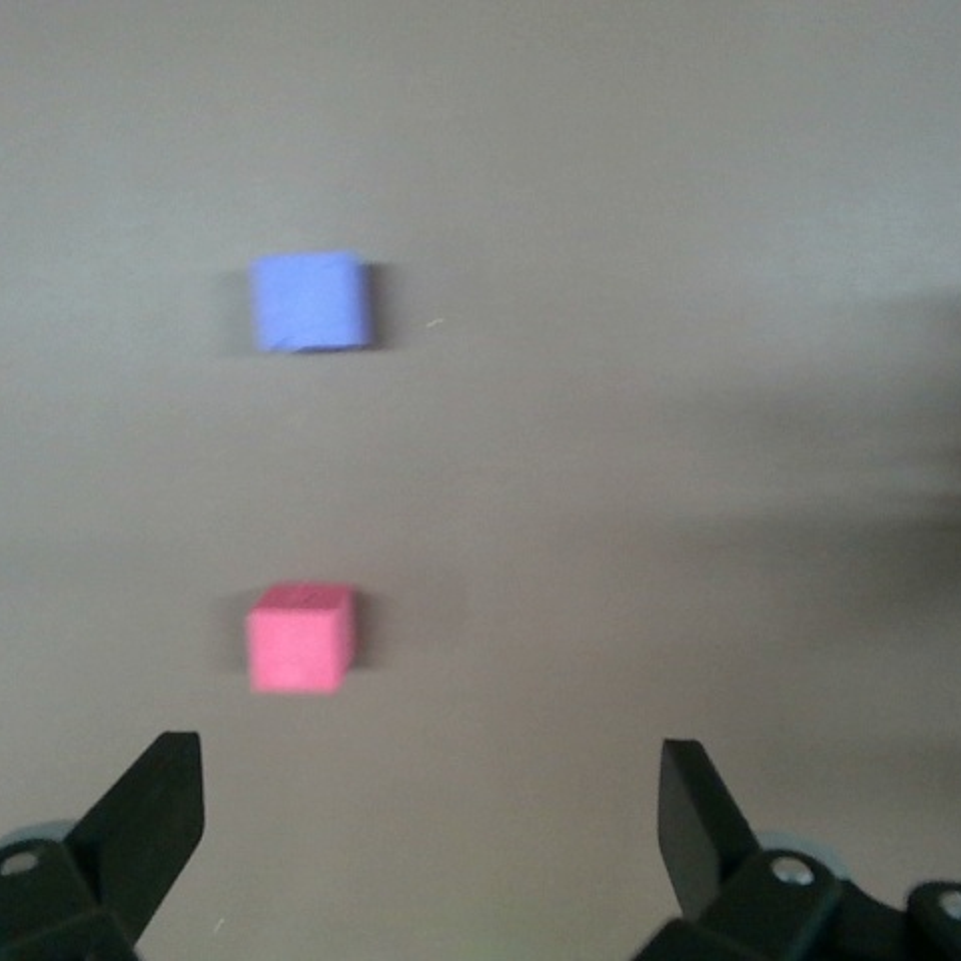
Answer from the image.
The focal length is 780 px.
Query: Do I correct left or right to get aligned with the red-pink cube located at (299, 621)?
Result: Left
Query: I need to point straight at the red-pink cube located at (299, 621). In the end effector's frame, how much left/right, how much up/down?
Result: Left: 11.6 centimetres and down: 6.2 centimetres
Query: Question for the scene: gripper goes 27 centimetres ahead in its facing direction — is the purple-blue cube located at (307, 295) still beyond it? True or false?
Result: True
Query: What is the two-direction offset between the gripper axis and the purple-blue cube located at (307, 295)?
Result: Left: 10.1 centimetres and up: 15.6 centimetres
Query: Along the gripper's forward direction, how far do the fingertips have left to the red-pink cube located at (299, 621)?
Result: Around 36.9 centimetres
